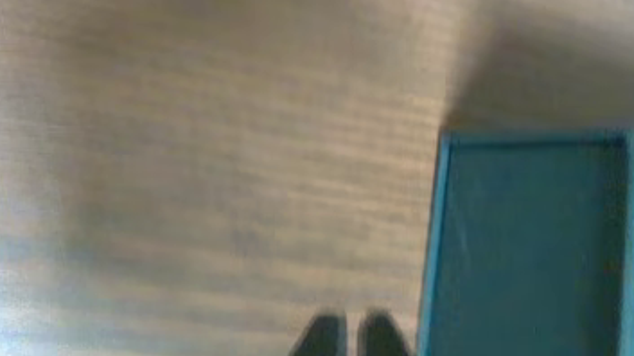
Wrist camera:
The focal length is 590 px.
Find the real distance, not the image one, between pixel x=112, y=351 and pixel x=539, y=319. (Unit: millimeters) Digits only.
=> 122
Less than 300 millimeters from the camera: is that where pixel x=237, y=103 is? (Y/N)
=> Y
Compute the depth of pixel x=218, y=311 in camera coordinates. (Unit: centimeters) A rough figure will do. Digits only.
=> 18
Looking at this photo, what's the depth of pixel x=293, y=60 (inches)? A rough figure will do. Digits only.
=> 8
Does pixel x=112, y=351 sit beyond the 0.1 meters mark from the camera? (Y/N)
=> Y
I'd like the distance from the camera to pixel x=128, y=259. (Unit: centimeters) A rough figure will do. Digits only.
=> 17
